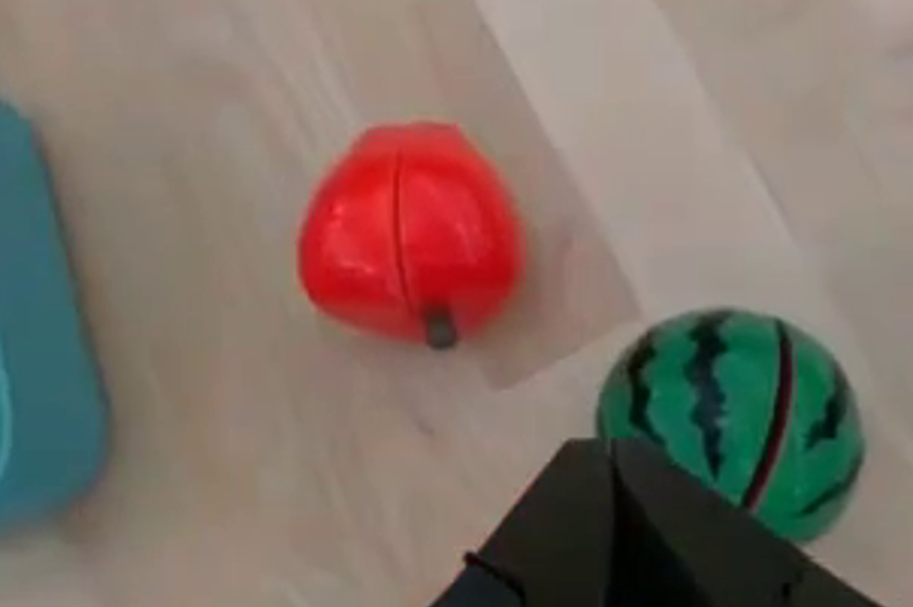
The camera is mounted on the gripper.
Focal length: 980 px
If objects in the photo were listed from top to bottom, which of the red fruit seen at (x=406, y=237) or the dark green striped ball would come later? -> the dark green striped ball
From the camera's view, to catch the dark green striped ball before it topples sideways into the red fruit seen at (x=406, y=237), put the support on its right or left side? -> left
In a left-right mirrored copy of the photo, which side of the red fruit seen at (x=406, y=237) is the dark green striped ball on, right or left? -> left
